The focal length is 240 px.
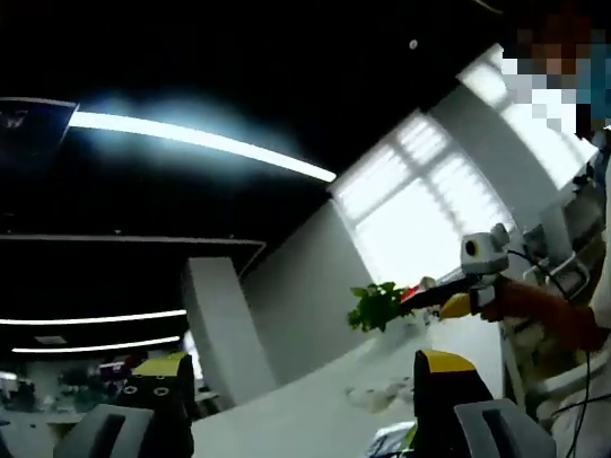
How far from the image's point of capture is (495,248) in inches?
10.67

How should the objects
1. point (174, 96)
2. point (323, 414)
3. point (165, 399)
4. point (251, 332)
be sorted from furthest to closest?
point (251, 332) → point (174, 96) → point (323, 414) → point (165, 399)

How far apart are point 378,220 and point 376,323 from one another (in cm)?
181.5

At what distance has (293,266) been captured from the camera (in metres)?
3.462

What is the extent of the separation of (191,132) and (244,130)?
0.751 m

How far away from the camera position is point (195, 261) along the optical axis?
119.79 inches

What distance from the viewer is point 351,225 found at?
2959mm

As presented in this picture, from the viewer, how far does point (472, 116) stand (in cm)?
190.2

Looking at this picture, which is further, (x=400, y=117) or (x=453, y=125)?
(x=400, y=117)

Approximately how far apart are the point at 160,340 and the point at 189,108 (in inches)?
225.19

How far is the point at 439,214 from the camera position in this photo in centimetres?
221.8

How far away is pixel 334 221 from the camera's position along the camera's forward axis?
3045mm

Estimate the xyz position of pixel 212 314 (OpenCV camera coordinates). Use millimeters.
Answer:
(-1172, 1065, 2727)

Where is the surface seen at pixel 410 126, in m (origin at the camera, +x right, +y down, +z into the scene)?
(1.241, -1.228, 2.463)

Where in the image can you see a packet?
(387, 445)

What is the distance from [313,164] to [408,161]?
1.087 metres

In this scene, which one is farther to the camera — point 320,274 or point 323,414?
point 320,274

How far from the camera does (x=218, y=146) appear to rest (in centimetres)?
175.3
